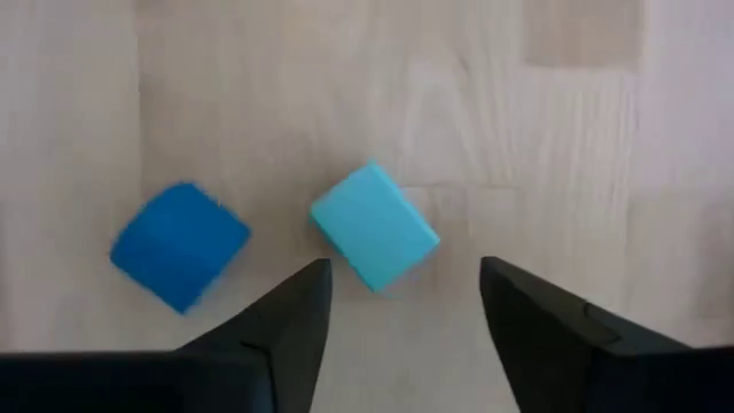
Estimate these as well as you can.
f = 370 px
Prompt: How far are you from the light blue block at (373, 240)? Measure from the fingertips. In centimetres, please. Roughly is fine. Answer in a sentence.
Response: Measured from the fingertips, the light blue block at (373, 240) is 2 cm away.

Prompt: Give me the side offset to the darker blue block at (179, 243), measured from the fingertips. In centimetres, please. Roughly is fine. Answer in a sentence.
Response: To line the gripper up with the darker blue block at (179, 243), it needs to move 7 cm left.

